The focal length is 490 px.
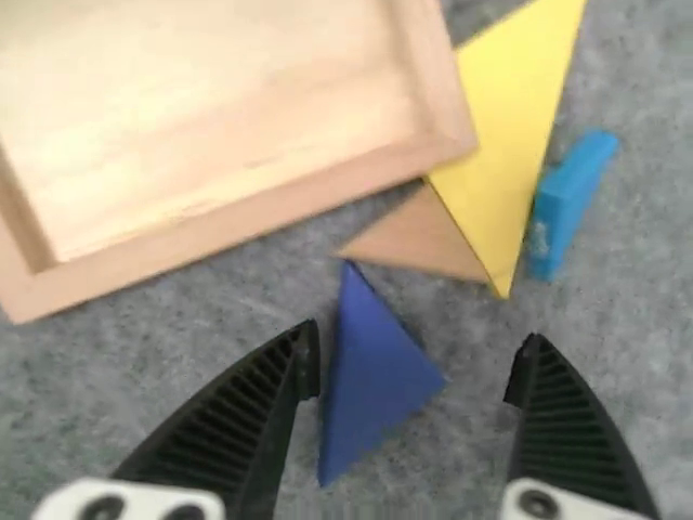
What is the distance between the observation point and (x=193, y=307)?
13.2cm

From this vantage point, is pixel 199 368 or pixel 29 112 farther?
pixel 199 368

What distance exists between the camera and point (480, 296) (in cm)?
15.2

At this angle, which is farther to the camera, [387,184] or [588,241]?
[588,241]

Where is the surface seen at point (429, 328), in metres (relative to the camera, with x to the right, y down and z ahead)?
(0.022, 0.021, 0.149)

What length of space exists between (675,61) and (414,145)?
0.322 ft

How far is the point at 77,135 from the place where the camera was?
114mm

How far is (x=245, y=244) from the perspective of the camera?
132 mm

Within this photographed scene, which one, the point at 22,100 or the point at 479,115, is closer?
the point at 22,100

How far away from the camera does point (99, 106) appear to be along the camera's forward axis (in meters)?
0.115

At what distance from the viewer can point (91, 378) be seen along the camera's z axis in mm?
128

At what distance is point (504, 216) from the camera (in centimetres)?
14.1

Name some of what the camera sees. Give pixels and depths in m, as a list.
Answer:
- yellow triangle (514, 163): 0.140 m
- dark blue triangle (373, 373): 0.138 m
- tan triangle (417, 237): 0.135 m

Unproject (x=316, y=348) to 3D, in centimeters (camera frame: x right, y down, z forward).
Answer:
(-1.1, 2.3, 12.6)

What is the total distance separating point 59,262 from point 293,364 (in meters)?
0.061

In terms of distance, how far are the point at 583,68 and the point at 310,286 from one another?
10.4cm

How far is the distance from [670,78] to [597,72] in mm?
28

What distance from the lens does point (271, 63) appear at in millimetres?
124
